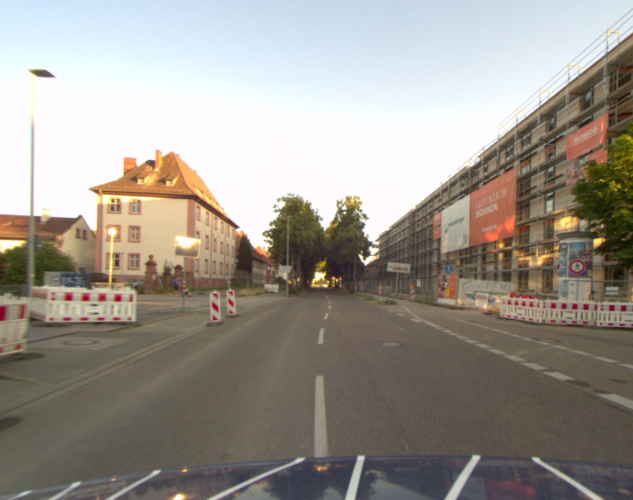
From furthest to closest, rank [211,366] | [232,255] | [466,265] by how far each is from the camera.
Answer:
[232,255], [466,265], [211,366]

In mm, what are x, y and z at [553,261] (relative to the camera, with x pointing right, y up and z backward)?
(18505, -771, -24274)

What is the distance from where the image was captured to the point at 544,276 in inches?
988

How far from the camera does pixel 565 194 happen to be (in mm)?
23609

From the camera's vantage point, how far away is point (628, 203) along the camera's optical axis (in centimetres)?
1327

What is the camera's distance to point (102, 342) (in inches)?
372

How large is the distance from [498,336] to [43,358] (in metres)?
11.8

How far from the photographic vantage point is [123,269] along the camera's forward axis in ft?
144

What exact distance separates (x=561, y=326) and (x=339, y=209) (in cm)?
4901

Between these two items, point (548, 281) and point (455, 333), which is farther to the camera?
point (548, 281)

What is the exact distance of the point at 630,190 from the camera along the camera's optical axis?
14.2 m

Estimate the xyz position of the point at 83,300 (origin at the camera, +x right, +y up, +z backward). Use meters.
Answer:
(-6.89, -1.60, -11.23)

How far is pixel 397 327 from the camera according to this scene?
12618mm

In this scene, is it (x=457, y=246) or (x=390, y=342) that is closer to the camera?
(x=390, y=342)

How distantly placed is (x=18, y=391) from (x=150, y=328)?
6.95 m

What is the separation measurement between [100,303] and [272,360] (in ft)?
22.8

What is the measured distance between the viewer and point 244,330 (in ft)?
39.5

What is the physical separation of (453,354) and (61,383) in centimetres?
757

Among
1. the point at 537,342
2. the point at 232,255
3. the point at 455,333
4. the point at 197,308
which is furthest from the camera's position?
the point at 232,255

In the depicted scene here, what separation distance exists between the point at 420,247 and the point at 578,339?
51.0 metres

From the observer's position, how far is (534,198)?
26.5 metres

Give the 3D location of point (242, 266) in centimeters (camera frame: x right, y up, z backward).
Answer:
(-1595, -394, -8004)

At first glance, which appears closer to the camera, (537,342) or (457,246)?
(537,342)
